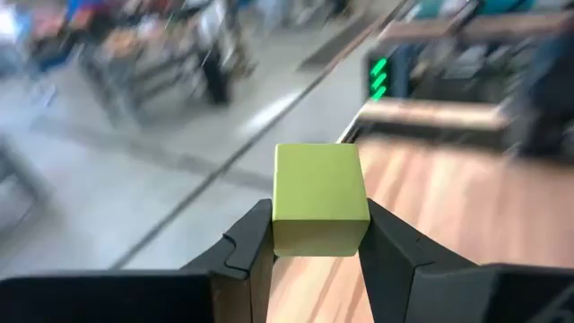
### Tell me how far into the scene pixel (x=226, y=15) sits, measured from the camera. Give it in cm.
426.9 centimeters

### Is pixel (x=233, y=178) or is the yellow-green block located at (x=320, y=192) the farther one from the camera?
pixel (x=233, y=178)

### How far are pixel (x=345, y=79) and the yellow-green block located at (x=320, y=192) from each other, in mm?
3661 millimeters

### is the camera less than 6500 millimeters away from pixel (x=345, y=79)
yes

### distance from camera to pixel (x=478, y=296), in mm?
46 millimeters

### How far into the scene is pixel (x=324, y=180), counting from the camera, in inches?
3.8 inches

